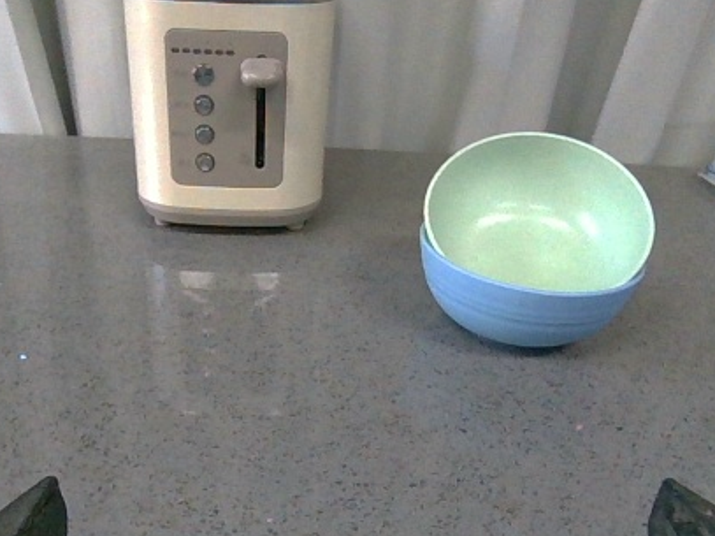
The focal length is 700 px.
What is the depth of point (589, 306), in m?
0.38
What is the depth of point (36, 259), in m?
0.52
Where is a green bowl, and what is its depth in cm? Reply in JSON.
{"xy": [529, 210], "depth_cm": 47.2}
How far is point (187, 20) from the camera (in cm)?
46.9
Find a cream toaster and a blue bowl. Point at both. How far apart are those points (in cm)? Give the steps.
Cream toaster: pixel (229, 37), depth ~ 47.4 cm
Blue bowl: pixel (515, 315), depth ~ 39.1 cm
Offset in the image plane ~ 25.5 cm
Depth offset = 47.4 - 39.1 = 8.3 cm
Total distance = sqrt(offset in the image plane**2 + depth offset**2) = sqrt(25.5**2 + 8.3**2) = 26.8 cm
